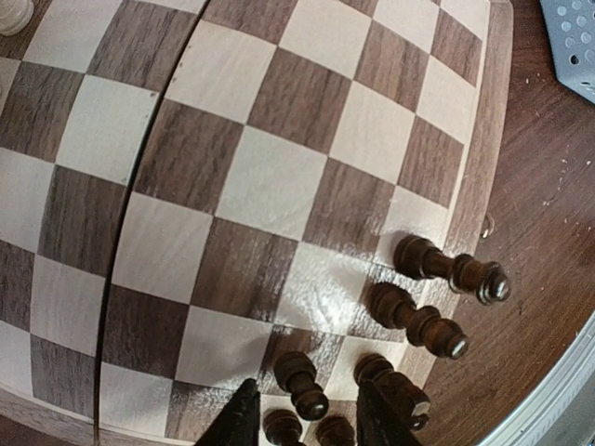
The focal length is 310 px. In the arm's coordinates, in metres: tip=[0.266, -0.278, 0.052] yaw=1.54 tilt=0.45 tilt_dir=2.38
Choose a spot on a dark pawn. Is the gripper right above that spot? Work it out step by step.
Dark pawn: pixel (294, 369)
Spot straight below the gripper: (309, 394)
Gap right in the picture: about -0.002 m
Gap up in the picture: about 0.004 m
Picture right, in the arm's axes = (cos(yaw), sin(yaw)) = (cos(1.54), sin(1.54)) = (0.031, 1.000)
Picture up, in the arm's axes = (-sin(yaw), cos(yaw)) = (-1.000, 0.031)
Move = gap right * picture right + gap up * picture up = -0.002 * (0.031, 1.000) + 0.004 * (-1.000, 0.031) = (-0.004, -0.002) m
Goal = tip + move = (0.266, -0.278) + (-0.004, -0.002) = (0.262, -0.280) m
Distance to move = sqrt((-0.004)^2 + (-0.002)^2) = 0.004 m
Lined up (within 0.02 m)? 0.004 < 0.02, so yes
